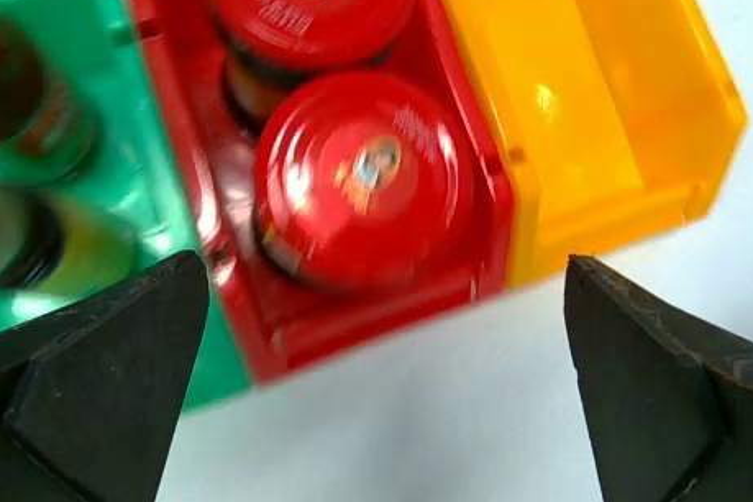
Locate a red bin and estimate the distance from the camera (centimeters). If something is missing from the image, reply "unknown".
(289, 338), 26.5 cm
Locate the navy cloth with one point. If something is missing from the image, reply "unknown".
unknown
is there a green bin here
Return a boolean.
true
